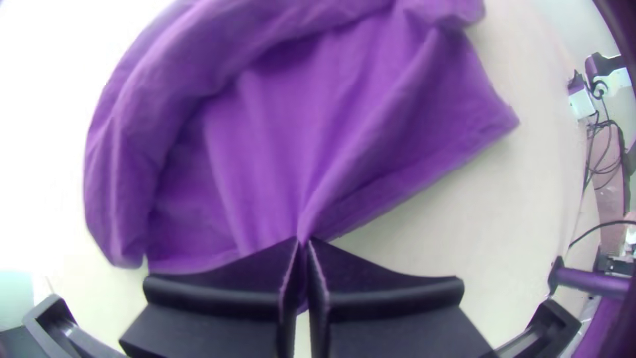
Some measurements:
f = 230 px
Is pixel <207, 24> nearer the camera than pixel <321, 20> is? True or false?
true

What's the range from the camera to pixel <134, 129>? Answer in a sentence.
The depth of pixel <134, 129> is 13.0 cm.

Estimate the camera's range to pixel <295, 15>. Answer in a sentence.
Relative to the camera, pixel <295, 15> sits at a depth of 14.4 cm.

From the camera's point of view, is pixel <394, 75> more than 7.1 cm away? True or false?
true

